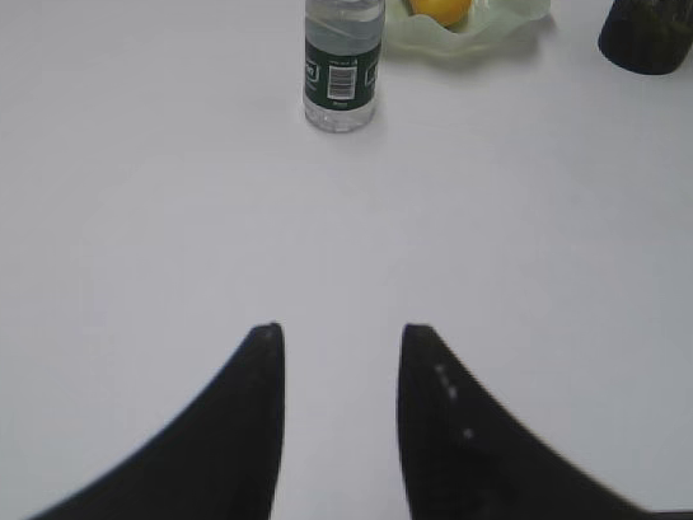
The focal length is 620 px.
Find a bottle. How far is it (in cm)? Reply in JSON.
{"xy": [341, 42], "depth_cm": 44.7}
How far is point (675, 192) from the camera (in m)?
0.476
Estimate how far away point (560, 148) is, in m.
0.504
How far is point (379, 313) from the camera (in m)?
0.394
